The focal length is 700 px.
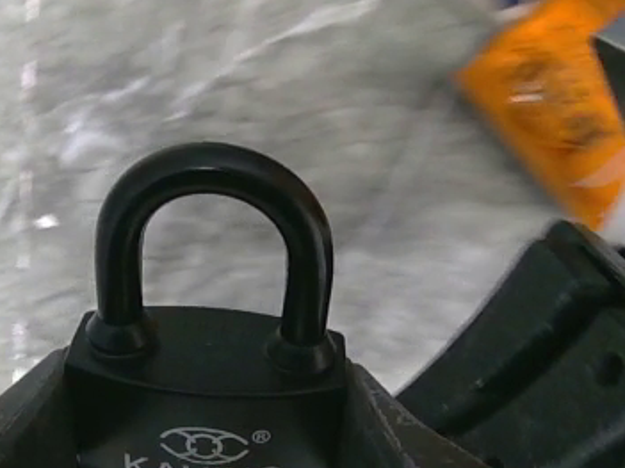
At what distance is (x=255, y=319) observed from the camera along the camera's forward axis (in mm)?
141

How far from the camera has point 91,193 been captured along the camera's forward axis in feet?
0.915

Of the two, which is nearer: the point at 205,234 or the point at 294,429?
the point at 294,429

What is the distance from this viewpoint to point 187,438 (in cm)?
12.3

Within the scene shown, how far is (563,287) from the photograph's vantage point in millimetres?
155

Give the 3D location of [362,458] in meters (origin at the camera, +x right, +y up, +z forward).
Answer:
(0.008, -0.037, 0.114)

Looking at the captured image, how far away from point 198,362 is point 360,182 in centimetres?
21.6

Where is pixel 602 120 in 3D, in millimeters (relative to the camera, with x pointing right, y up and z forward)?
(122, 47, 311)

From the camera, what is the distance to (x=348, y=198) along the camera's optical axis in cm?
33.4

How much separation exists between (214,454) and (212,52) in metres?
0.200

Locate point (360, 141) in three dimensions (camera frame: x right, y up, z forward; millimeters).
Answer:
(21, 42, 329)

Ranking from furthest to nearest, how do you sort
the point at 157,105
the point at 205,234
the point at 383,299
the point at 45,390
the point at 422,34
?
1. the point at 383,299
2. the point at 422,34
3. the point at 205,234
4. the point at 157,105
5. the point at 45,390

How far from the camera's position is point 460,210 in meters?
0.366

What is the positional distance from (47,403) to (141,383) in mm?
18

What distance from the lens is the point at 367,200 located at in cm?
33.9

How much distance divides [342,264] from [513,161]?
106 millimetres

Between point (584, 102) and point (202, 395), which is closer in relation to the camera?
point (202, 395)

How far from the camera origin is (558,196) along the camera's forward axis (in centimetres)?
34.0

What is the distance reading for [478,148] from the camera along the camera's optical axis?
1.181 feet

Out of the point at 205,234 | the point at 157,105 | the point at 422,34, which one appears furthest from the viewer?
the point at 422,34

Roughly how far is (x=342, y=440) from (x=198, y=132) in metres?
0.189

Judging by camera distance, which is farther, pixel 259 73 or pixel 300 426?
pixel 259 73

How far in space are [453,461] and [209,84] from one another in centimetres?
22.7
